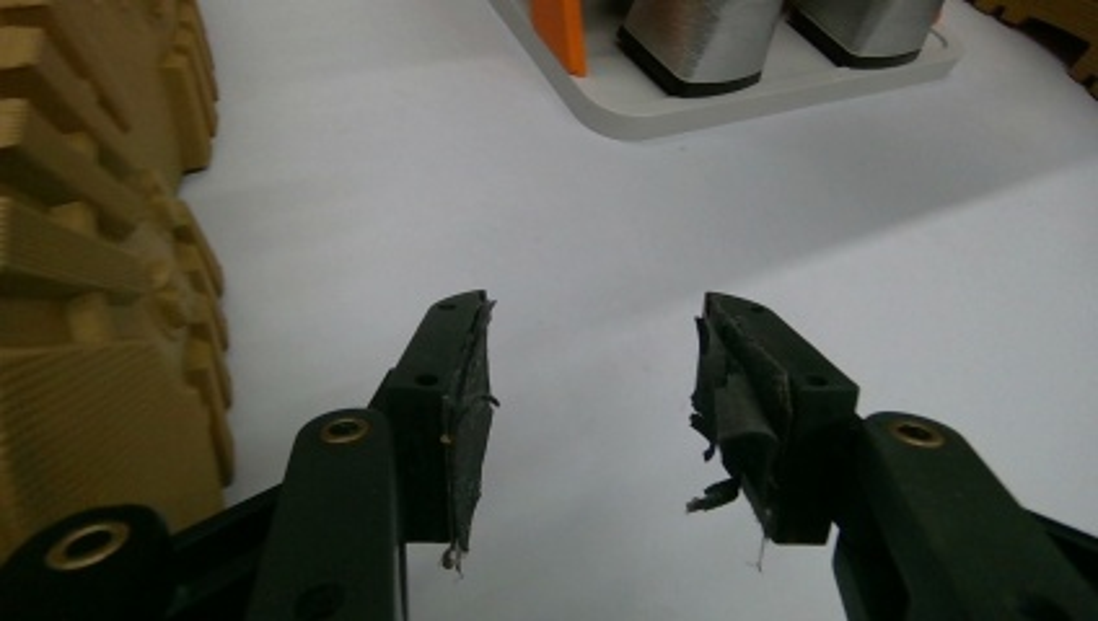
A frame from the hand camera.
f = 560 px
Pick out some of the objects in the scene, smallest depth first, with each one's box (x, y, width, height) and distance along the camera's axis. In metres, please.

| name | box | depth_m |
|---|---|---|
| tan ridged plastic block | [0, 0, 233, 561] | 0.082 |
| silver metal block | [619, 0, 163, 96] | 0.223 |
| gray plastic tray | [489, 0, 474, 140] | 0.231 |

